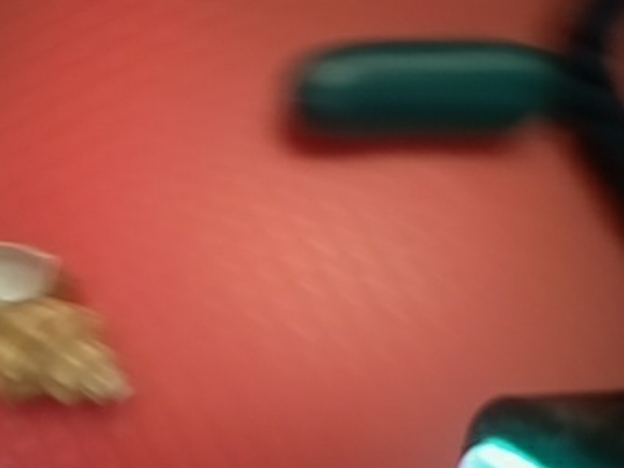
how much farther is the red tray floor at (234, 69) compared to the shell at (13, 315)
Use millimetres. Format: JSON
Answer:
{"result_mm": 30}
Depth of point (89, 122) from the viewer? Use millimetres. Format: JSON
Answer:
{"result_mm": 167}
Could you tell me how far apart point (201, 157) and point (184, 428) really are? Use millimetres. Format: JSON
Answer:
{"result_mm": 73}
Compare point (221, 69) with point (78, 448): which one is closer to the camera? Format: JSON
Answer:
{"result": "point (78, 448)"}
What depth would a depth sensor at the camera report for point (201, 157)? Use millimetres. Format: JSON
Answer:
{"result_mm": 168}
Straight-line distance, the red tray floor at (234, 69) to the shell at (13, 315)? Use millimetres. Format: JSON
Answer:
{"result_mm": 91}
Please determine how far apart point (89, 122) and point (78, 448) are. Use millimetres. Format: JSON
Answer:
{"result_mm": 89}
